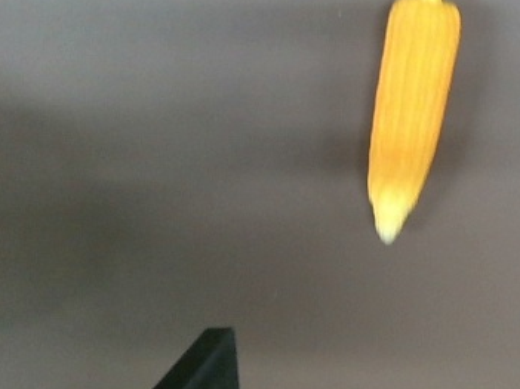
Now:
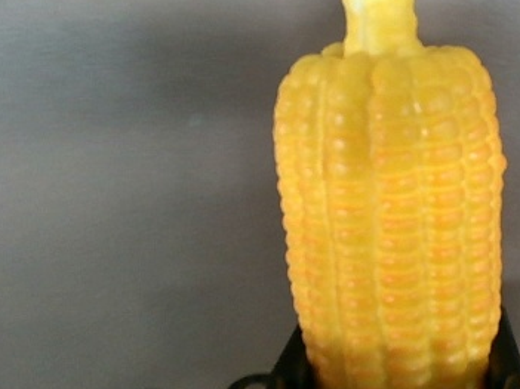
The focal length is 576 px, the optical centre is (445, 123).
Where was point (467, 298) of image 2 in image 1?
[432, 76]
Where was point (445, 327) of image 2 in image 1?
[423, 84]
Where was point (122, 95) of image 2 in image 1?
out of view
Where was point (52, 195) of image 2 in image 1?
[286, 31]
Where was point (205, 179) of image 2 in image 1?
[344, 33]
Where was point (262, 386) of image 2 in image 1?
on the gripper
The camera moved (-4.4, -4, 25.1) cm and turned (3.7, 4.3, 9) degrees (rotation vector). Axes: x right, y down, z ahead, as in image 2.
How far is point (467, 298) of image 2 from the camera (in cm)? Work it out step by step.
In image 1: (432, 76)
Lens distortion: small
With the camera's turn undone = (432, 76) rotated by (-3.7, -4.3, -9) degrees = (385, 119)
Shift in y = 119 - 298 = -179 px
Pixels from centre = 119 - 123 = -4 px
Depth = (focal length * move down - pixels from centre * move ahead) / shift = (576 * (-4) - (-4) * 25.1) / (-179) = (-2304 - (-100.4)) / (-179) = -2203.6 / (-179) = 12.3 cm
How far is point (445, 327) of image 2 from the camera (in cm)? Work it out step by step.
In image 1: (423, 84)
Lens distortion: small
With the camera's turn undone = (423, 84) rotated by (-3.7, -4.3, -9) degrees = (377, 128)
Shift in y = 128 - 327 = -199 px
Pixels from centre = 128 - 123 = 5 px
Depth = (focal length * move down - pixels from centre * move ahead) / shift = (576 * (-4) - 5 * 25.1) / (-199) = (-2304 - 125.5) / (-199) = -2429.5 / (-199) = 12.2 cm
